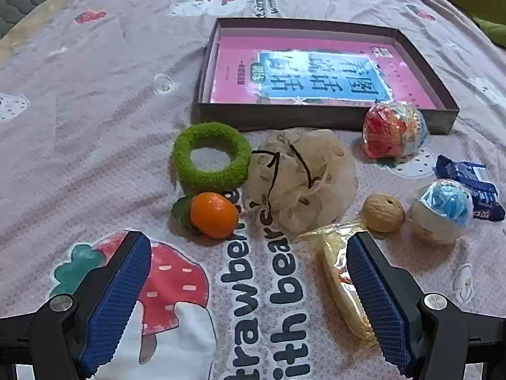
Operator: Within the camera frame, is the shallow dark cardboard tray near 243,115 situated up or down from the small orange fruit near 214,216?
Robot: up
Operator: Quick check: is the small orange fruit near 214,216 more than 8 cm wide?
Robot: no
